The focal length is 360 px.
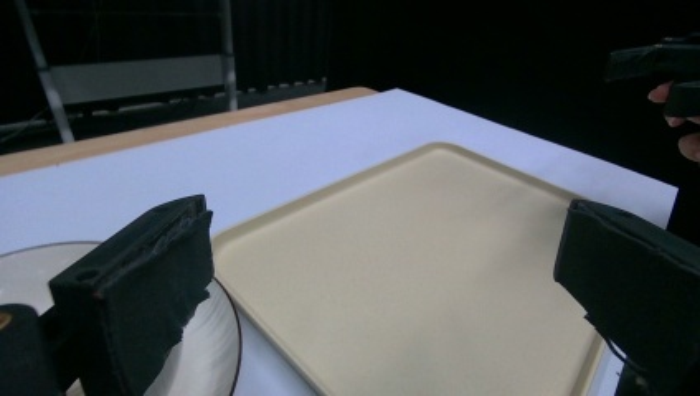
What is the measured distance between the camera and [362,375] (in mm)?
218

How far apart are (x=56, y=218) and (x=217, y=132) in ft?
0.738

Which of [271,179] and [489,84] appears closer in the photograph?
[271,179]

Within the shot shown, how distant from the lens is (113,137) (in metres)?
0.487

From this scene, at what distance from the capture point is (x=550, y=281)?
1.011 ft

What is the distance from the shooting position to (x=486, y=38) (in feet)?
3.555

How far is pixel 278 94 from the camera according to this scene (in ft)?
8.221

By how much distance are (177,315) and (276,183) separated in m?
0.327

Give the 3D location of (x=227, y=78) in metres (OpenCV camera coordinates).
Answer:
(-0.624, -0.609, 1.810)

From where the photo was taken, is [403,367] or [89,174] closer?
[403,367]

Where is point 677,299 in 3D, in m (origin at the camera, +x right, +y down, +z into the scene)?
(0.057, 0.018, 0.062)

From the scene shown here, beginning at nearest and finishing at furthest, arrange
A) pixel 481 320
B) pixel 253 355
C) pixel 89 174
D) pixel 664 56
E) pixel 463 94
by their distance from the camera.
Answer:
pixel 253 355 → pixel 481 320 → pixel 664 56 → pixel 89 174 → pixel 463 94

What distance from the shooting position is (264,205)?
1.181ft

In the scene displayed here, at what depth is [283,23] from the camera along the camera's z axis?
238.6cm

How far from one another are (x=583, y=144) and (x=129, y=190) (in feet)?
3.393

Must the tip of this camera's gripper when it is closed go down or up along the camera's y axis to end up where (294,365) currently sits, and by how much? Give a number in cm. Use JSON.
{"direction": "down", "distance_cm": 9.1}

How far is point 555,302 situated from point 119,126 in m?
2.108

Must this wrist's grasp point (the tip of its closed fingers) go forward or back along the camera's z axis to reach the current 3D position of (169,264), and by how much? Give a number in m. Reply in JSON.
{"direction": "back", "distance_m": 0.041}

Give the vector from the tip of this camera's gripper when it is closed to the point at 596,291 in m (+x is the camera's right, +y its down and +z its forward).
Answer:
(0.045, 0.013, -0.035)

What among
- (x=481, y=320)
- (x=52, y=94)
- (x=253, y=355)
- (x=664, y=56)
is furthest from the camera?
(x=52, y=94)

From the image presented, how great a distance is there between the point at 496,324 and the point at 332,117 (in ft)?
1.379

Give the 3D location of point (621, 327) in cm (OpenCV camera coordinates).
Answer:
(5.5, 2.6, 7.3)

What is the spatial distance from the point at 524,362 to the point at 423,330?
68 mm

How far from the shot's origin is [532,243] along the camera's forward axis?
352 mm

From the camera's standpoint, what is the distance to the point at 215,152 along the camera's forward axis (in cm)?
44.3

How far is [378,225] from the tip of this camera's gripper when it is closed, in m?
0.237

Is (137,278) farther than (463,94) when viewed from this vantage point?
No
